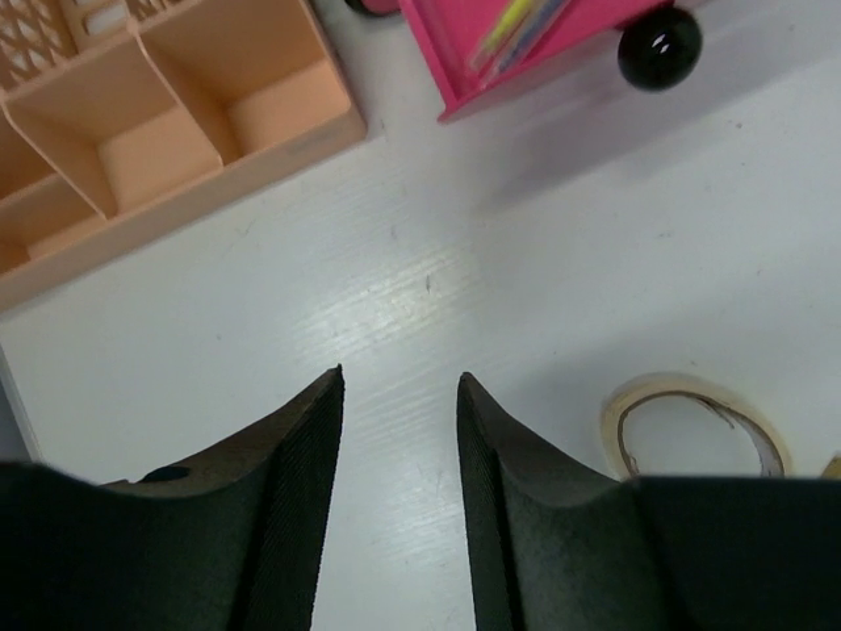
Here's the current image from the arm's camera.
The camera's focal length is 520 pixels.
Prompt: Find the left/right offset of the tape roll relative to the tips of the gripper. Measure in inches.
Response: right 5.5

Prompt: Report the depth value at the tape roll. Measure in inches. Number only.
Response: 11.9

